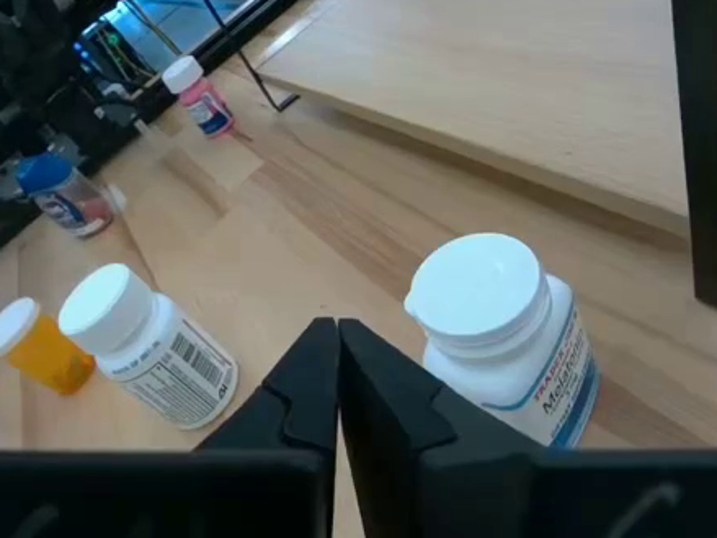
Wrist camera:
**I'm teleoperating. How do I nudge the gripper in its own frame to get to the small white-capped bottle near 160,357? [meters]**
Left: 0.07 m / down: 0.09 m / forward: 0.13 m

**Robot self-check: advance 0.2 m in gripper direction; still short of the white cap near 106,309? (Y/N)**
N

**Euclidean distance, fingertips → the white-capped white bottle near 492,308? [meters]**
0.06 m

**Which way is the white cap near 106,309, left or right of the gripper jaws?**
Left

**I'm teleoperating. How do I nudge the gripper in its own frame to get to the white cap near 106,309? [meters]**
Left: 0.09 m / down: 0.06 m / forward: 0.12 m

